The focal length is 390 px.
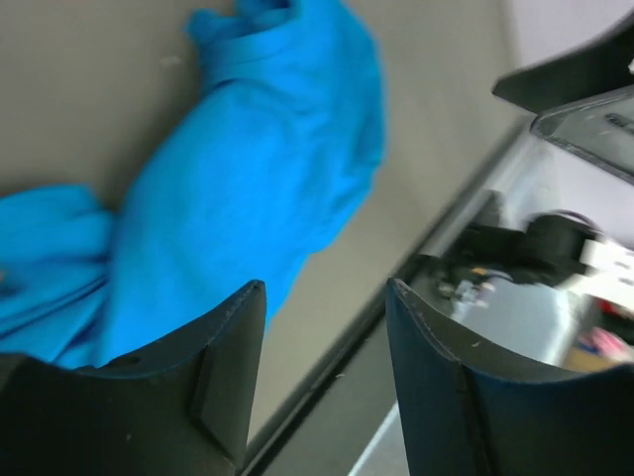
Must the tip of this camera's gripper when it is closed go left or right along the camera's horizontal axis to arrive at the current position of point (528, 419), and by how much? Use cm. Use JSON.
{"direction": "right", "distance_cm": 2.5}

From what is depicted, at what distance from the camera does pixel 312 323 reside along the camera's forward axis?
392mm

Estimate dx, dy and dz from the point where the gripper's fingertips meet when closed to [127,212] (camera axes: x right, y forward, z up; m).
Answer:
(-0.122, 0.090, 0.035)

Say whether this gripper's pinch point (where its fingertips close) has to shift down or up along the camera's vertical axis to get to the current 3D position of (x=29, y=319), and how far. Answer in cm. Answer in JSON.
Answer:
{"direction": "down", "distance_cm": 2.8}

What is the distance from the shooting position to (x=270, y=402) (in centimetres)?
37.1

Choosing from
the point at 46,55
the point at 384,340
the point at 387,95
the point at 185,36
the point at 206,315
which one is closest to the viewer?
the point at 206,315

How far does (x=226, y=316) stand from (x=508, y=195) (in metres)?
0.65

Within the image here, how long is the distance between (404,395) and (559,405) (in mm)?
75

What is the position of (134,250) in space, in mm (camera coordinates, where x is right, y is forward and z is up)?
(-117, 240, -7)

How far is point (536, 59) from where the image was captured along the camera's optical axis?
0.63 meters

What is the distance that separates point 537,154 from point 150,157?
676 millimetres

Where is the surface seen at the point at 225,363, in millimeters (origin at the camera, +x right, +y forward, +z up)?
(-23, 91, -29)

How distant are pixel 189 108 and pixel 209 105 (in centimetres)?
3.3

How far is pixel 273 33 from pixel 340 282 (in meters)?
0.24

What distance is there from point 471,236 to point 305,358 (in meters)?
0.30

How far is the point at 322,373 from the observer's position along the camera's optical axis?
0.42m

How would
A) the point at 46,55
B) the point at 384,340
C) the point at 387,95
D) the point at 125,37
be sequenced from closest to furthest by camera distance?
the point at 46,55
the point at 125,37
the point at 387,95
the point at 384,340

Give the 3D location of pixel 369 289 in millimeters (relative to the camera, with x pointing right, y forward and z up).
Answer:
(54, 444, -58)

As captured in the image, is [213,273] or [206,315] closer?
[206,315]

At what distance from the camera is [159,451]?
0.207ft

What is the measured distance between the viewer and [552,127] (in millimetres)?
211

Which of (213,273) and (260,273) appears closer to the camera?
(213,273)

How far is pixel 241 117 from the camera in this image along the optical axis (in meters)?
0.26

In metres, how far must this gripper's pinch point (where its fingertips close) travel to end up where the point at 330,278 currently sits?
0.25

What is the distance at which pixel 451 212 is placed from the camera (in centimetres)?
53.7

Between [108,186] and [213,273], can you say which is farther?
[213,273]

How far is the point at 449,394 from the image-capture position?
0.235 ft
